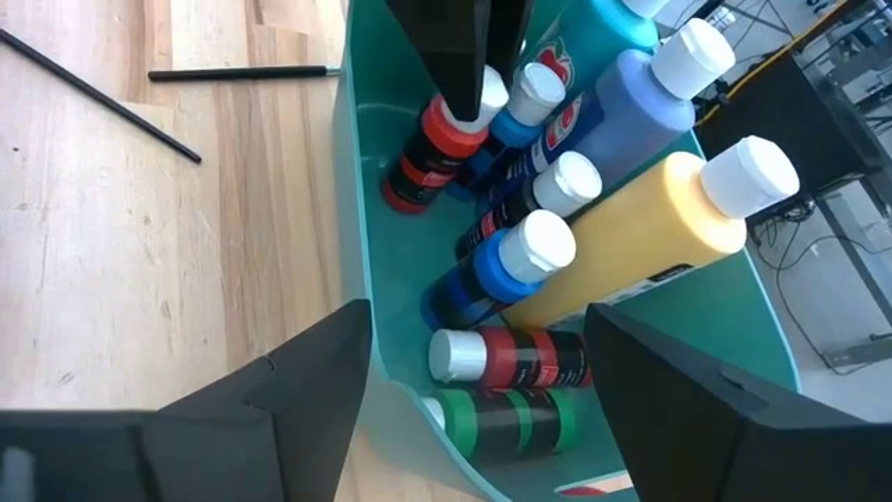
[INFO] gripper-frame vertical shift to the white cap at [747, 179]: Up: 2 cm
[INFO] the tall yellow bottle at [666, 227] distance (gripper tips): 12 cm
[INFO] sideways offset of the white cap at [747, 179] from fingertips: Right: 10 cm
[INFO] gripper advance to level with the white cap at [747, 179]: 7 cm
